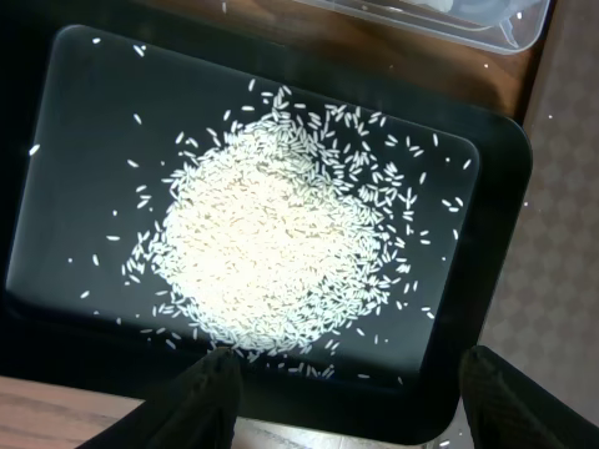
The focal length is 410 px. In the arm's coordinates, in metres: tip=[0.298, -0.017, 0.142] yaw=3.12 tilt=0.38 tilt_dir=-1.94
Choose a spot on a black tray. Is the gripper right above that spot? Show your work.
Black tray: at (4, 342)
Where the gripper would land: (311, 256)
Offset right in the image ≈ -0.162 m
Offset up in the image ≈ -0.043 m
Image right, in the arm's axes = (cos(yaw), sin(yaw)) = (cos(3.12), sin(3.12)) = (-1.000, 0.022)
Image up, in the arm's axes = (-sin(yaw), cos(yaw)) = (-0.022, -1.000)
Move = offset right × image right + offset up × image up = -0.162 × (-1.000, 0.022) + (-0.043) × (-0.022, -1.000) = (0.163, 0.039) m
Goal = tip + move = (0.298, -0.017) + (0.163, 0.039) = (0.461, 0.022) m
Length of the move = √(0.163² + 0.039²) = 0.168 m
Lined up (within 0.02 m)? 0.168 ≥ 0.02, so no
